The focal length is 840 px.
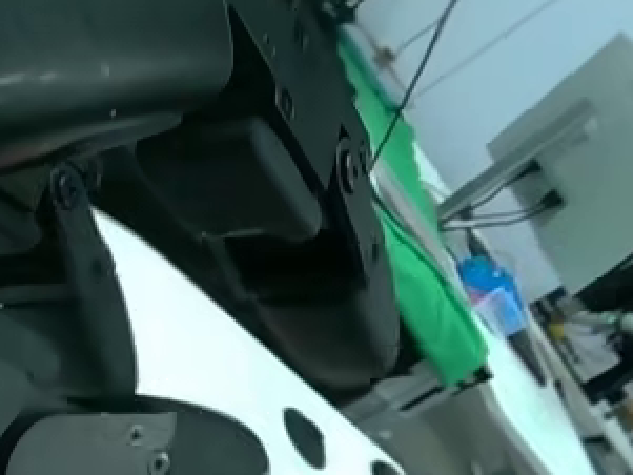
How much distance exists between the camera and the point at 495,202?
1823 millimetres

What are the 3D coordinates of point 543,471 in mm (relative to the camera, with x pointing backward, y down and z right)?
(-1276, 359, 345)

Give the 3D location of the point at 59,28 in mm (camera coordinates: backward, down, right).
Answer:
(-73, -18, -22)

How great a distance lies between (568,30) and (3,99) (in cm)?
235.1

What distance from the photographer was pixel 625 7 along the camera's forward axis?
222.9 centimetres

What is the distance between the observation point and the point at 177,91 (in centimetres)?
8.6

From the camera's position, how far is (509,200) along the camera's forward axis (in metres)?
1.83

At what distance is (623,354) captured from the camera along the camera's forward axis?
2.93 metres

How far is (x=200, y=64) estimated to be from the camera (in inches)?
3.47

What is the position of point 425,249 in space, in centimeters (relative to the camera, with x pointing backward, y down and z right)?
(-115.8, 1.8, 14.7)

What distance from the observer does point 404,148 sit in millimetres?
1560

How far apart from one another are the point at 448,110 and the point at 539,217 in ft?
2.67

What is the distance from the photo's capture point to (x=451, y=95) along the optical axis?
7.679 feet

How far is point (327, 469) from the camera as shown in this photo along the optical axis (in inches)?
27.45
